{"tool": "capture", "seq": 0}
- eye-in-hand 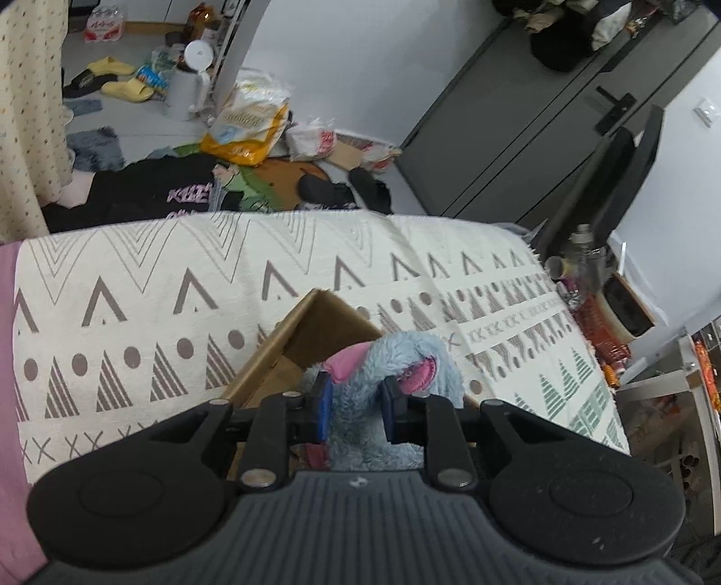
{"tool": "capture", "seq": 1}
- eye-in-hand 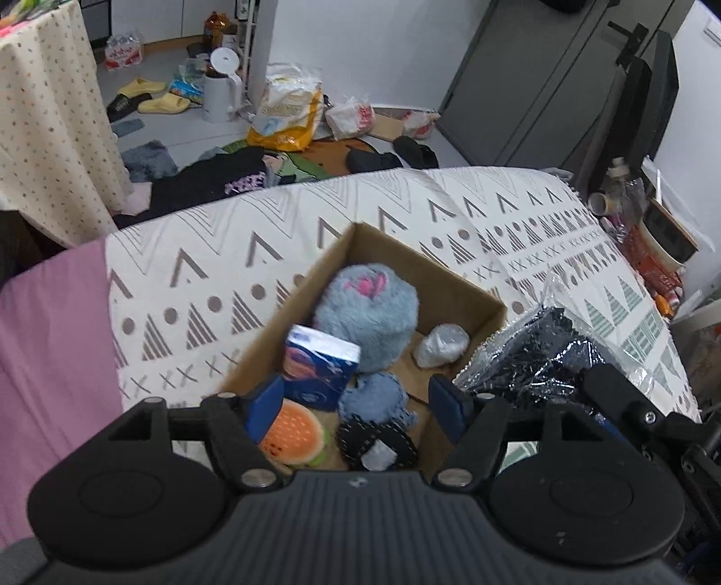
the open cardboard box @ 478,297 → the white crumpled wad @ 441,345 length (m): 0.052
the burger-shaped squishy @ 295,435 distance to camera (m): 0.227
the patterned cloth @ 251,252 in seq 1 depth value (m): 0.338
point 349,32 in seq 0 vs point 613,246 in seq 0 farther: point 349,32 in seq 0
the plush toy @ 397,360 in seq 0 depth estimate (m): 0.144
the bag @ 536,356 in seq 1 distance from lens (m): 0.135
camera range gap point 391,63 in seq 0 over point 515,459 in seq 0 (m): 1.015
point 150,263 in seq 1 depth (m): 0.298
